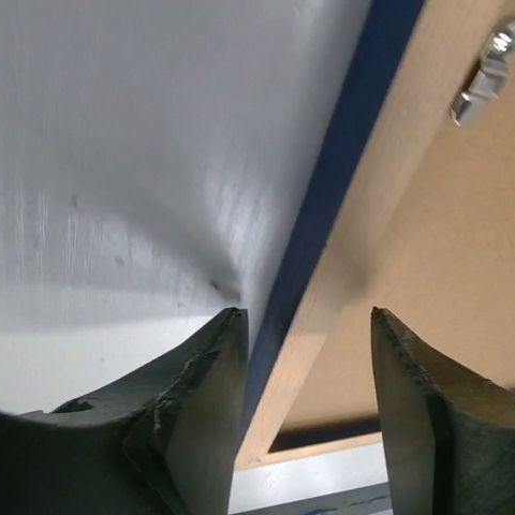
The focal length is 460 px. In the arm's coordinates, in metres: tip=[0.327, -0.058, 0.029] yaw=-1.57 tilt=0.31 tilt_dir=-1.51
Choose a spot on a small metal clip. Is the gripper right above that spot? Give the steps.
Small metal clip: at (483, 88)
Spot straight below the gripper: (306, 318)
Error right in the picture ≈ 0.044 m
Error up in the picture ≈ 0.071 m
Picture right, in the arm's axes = (cos(yaw), sin(yaw)) = (cos(-1.57), sin(-1.57)) = (0.001, -1.000)
Picture up, in the arm's axes = (-sin(yaw), cos(yaw)) = (1.000, 0.001)
Move = error right × picture right + error up × picture up = 0.044 × (0.001, -1.000) + 0.071 × (1.000, 0.001) = (0.071, -0.044) m
Target = tip + move = (0.327, -0.058) + (0.071, -0.044) = (0.398, -0.102) m
Length of the move = √(0.071² + (-0.044)²) = 0.084 m
Lined up (within 0.02 m)? 0.084 ≥ 0.02, so no
